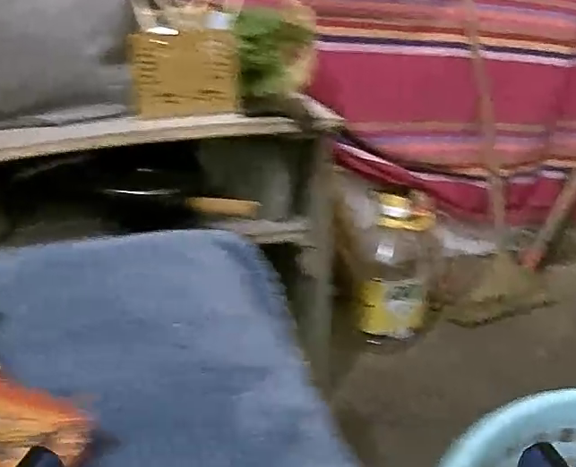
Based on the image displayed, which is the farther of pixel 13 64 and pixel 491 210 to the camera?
pixel 491 210

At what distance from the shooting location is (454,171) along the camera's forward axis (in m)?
1.359

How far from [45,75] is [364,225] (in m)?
0.735

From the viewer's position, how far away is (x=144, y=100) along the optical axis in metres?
0.785

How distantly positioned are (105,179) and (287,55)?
0.391m

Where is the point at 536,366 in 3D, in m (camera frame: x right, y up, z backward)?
(0.555, -0.285, -1.122)

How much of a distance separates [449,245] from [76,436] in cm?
130.1

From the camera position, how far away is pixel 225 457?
0.268 metres

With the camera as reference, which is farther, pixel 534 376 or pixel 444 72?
pixel 444 72

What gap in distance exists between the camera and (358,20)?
46.67 inches

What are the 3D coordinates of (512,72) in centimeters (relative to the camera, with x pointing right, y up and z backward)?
(57.3, 42.6, -130.7)

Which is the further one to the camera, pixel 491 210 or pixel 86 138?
pixel 491 210

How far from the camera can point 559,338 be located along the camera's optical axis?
121.9 cm

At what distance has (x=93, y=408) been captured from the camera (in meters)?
0.300

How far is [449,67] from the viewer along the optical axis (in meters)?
1.278

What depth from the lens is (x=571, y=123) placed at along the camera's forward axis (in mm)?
1406

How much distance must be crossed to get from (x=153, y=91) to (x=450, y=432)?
0.786m

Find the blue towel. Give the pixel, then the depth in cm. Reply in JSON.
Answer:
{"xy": [145, 445], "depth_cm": 27.4}
